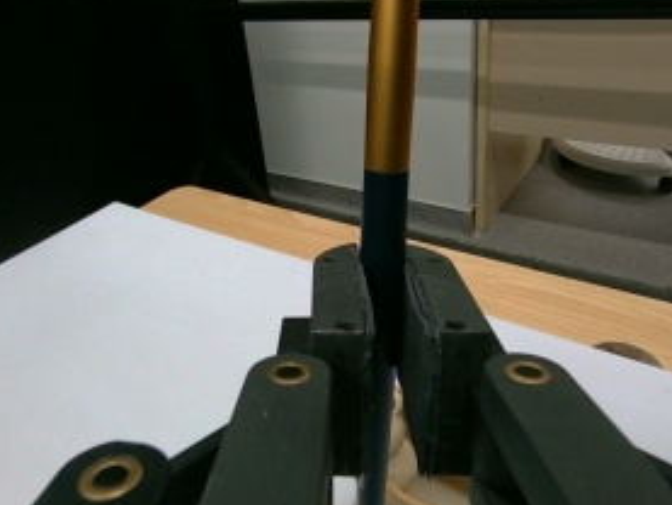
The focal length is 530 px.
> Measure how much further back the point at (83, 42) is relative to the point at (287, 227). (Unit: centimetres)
56.3cm
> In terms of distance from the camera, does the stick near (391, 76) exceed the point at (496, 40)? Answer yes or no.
no
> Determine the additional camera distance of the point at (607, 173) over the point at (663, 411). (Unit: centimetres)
149.3cm
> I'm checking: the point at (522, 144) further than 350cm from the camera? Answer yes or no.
no
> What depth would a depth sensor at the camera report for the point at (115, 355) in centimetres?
39.7cm
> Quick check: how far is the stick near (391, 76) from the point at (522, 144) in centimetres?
175.8cm
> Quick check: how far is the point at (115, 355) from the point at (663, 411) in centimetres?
36.7cm
